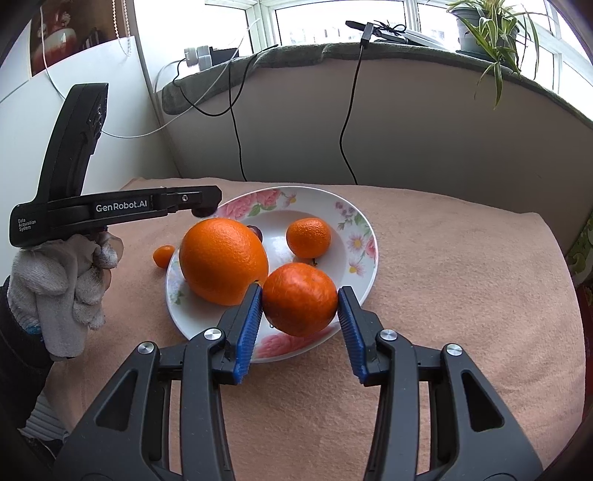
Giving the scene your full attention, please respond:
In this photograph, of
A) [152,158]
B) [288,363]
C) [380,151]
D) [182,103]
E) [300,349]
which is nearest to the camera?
[300,349]

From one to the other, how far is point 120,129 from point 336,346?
624mm

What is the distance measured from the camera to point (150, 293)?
20.3 cm

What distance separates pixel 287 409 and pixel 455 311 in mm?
145

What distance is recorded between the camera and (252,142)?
44.4 cm

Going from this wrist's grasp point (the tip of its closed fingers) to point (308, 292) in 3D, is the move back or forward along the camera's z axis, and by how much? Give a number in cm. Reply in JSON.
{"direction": "back", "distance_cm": 2.5}

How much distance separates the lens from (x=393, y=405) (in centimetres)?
4.5

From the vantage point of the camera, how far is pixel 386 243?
210 mm

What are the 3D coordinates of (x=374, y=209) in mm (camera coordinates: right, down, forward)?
(87, -28, 249)

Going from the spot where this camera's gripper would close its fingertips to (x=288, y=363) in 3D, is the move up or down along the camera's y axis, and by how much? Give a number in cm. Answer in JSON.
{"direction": "down", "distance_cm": 5.4}

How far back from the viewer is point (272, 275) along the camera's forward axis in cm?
11.6

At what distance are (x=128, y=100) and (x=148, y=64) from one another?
0.386 feet

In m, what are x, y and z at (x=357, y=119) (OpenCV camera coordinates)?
(0.102, -0.196, 0.347)

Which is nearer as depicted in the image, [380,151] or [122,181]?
[380,151]

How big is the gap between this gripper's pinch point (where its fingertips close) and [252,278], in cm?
3.8

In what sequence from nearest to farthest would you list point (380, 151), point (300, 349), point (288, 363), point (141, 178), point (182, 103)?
point (300, 349)
point (288, 363)
point (380, 151)
point (182, 103)
point (141, 178)

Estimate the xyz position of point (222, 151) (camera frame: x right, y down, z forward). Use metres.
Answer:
(-0.175, -0.192, 0.487)

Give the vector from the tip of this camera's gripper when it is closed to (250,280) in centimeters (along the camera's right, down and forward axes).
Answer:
(-3.3, -0.5, 2.0)

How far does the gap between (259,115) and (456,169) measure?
389mm

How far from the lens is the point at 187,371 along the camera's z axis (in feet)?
0.184

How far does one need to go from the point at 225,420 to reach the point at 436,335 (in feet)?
0.532

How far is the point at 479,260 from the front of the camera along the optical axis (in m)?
0.171

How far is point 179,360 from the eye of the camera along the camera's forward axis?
0.065 metres

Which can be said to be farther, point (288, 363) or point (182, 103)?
point (182, 103)

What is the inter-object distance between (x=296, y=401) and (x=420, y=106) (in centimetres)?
41.4

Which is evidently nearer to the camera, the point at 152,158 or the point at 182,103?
the point at 182,103

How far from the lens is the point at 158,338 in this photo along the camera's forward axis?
161 millimetres
